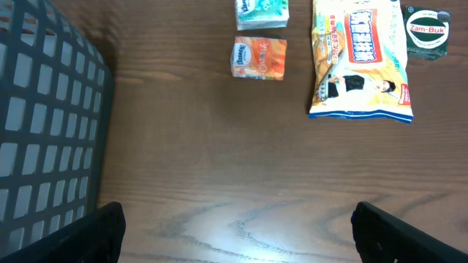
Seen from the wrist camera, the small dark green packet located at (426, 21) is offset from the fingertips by 10 inches right.
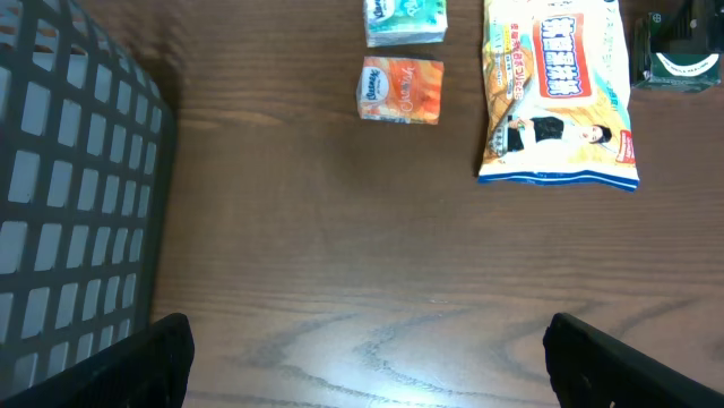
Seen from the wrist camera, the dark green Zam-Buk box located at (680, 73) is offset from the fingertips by 11 inches right.
